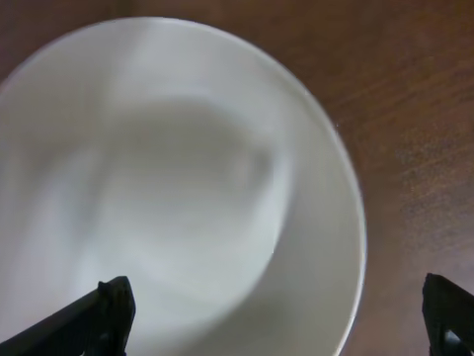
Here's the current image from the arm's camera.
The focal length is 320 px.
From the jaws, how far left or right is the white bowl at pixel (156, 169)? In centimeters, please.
left: 7.1 centimetres
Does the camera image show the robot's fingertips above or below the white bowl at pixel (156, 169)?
below
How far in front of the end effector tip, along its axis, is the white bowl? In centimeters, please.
roughly 10.9 centimetres
